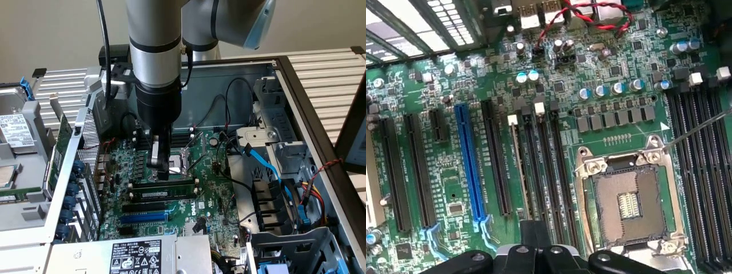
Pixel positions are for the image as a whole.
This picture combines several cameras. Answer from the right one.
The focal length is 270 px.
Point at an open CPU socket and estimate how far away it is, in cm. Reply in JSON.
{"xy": [627, 201], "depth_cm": 21.2}
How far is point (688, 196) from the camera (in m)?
0.209
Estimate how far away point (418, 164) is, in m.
0.207
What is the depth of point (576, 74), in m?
0.215
